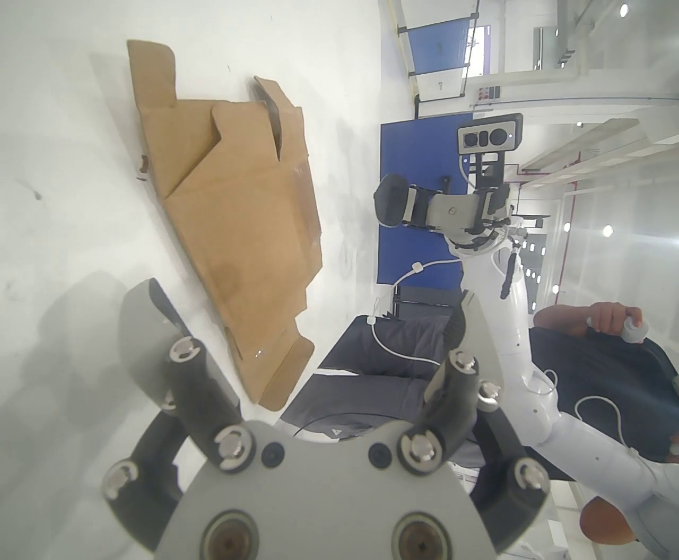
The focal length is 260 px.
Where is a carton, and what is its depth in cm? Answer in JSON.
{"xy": [234, 211], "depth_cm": 15.2}
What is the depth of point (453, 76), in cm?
411.3
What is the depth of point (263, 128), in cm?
16.4
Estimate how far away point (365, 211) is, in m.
0.48
